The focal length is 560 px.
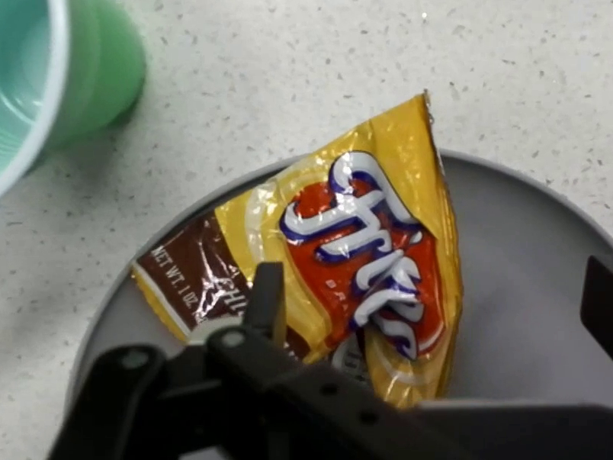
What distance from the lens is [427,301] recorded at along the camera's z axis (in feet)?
0.577

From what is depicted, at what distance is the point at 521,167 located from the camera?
0.759 ft

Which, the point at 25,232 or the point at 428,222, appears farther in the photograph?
the point at 25,232

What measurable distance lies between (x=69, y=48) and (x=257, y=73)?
12.0 cm

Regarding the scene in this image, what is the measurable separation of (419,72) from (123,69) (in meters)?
0.113

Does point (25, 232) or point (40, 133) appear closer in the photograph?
point (40, 133)

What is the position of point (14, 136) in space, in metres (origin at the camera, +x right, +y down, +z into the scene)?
(-0.105, -0.034, 0.205)

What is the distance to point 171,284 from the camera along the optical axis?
220 millimetres

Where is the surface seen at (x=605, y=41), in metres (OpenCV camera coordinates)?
(0.122, -0.077, 0.220)

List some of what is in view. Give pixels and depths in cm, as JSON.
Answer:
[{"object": "plate", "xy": [527, 294], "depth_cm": 23.9}, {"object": "crinkled yellow-and-brown packet", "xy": [363, 255], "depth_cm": 20.2}]

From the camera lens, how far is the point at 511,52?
22.1 centimetres

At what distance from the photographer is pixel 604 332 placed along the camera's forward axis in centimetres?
14.3

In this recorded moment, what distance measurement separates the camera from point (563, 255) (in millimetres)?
232

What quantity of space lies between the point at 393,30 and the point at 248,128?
7.0cm

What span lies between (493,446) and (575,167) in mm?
181

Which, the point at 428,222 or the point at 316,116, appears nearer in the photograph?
the point at 428,222

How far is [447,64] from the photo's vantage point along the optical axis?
222 mm

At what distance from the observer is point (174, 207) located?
0.233 meters
